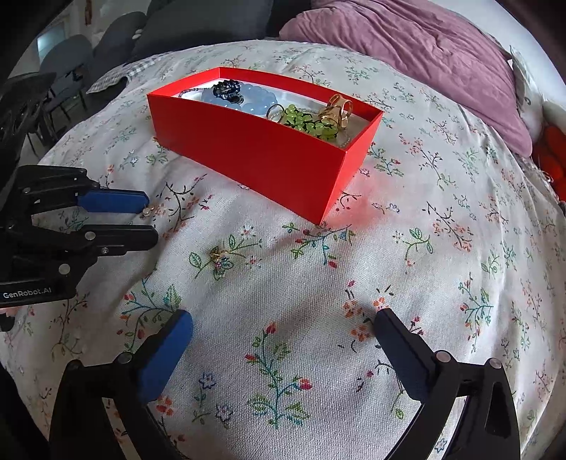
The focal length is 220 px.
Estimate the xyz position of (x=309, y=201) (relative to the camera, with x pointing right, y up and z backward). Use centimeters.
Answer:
(1.5, 2.8, -12.5)

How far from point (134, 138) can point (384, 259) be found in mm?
260

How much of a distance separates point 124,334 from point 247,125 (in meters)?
0.135

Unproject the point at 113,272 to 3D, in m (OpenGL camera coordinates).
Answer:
(-0.109, -0.015, -0.108)

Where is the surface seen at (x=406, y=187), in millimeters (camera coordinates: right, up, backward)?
(105, 53, -161)

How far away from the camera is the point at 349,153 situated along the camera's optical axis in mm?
96

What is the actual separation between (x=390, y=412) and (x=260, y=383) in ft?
0.224

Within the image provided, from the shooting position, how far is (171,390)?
82 millimetres

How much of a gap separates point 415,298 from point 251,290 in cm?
9.4

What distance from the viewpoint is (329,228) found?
133 mm

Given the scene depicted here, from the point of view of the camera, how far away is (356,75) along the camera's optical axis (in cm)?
25.0

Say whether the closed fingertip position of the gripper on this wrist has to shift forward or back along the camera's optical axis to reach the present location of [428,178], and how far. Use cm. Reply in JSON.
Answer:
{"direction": "forward", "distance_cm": 4.1}

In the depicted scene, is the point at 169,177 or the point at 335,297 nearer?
the point at 335,297

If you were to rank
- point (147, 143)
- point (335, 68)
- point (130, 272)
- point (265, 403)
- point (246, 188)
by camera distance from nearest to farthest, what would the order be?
point (265, 403), point (130, 272), point (246, 188), point (147, 143), point (335, 68)

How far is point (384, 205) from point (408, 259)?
1.86 inches

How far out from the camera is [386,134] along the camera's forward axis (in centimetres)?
19.7

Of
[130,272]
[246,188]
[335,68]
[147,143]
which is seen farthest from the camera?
[335,68]

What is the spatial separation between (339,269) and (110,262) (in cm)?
14.5

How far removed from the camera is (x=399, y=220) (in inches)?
5.43

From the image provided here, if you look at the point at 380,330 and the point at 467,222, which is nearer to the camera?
the point at 380,330

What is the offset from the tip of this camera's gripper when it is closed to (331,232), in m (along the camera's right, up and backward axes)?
(0.028, 0.046, -0.001)

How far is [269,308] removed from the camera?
109 millimetres

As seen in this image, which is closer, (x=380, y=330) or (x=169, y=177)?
(x=380, y=330)

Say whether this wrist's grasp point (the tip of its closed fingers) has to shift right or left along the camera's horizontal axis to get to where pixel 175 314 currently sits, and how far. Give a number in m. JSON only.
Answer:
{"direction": "left", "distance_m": 0.053}

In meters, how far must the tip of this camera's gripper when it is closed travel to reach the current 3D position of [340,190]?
0.087

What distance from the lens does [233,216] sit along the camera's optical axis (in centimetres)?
13.2

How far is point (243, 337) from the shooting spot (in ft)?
0.335
